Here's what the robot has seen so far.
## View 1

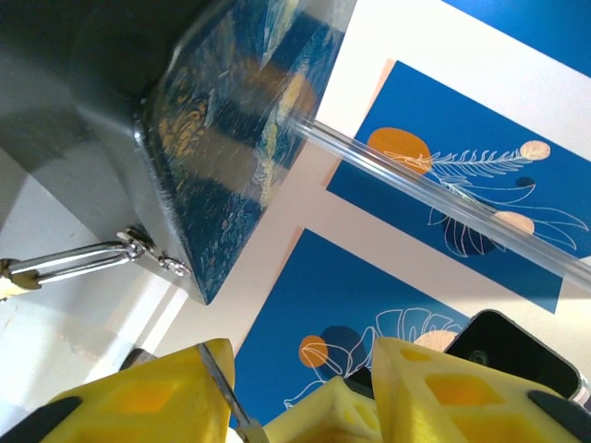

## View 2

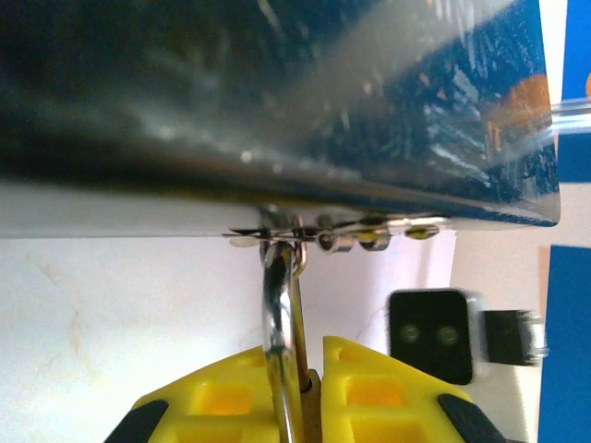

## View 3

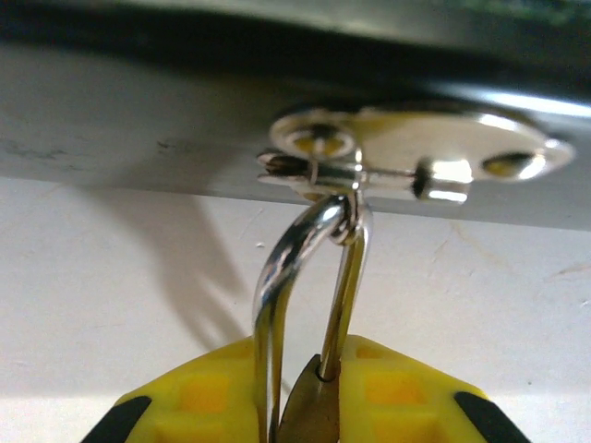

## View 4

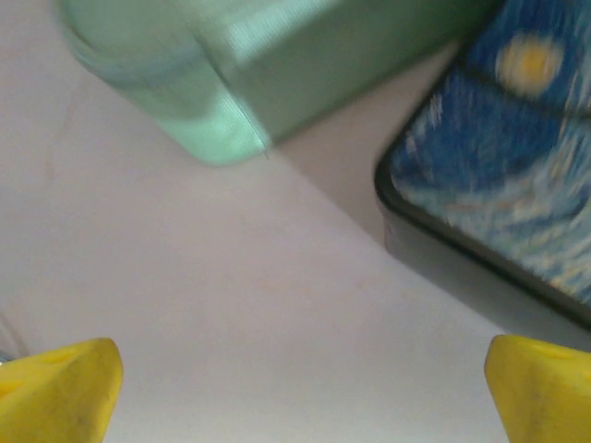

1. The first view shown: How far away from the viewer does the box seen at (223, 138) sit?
11.3 centimeters
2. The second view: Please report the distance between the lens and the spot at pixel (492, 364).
15.6 centimeters
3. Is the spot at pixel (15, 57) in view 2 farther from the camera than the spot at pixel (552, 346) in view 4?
nope
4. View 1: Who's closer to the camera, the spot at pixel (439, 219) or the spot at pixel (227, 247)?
the spot at pixel (227, 247)
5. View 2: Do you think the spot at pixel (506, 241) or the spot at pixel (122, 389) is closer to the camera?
the spot at pixel (122, 389)
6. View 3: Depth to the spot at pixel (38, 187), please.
12.0 centimeters
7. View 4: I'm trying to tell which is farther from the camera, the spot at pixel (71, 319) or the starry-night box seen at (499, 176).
the spot at pixel (71, 319)
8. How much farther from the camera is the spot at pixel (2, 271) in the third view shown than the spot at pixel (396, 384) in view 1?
4.8 centimeters
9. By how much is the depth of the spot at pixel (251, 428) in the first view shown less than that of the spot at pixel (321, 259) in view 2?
14.8 centimeters
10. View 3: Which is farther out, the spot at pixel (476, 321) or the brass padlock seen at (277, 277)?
the spot at pixel (476, 321)
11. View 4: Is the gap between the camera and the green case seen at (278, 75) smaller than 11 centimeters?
nope
